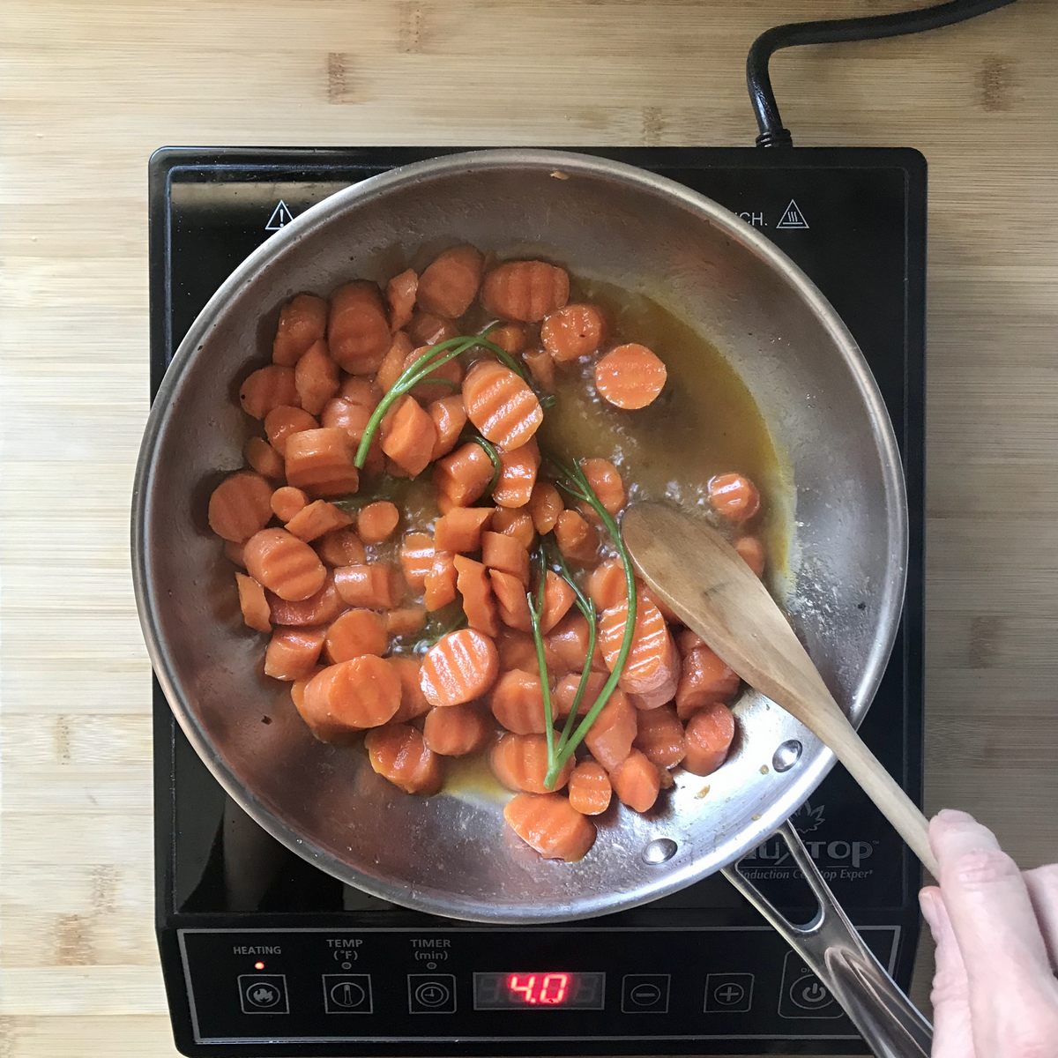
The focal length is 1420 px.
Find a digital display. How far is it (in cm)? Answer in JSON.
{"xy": [539, 990], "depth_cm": 52.1}
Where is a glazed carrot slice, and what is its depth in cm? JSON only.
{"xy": [358, 328], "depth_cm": 52.2}
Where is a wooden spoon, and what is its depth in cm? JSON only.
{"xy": [757, 642], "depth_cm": 48.5}
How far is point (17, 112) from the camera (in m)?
0.539
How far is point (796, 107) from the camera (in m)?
0.546
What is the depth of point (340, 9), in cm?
54.4
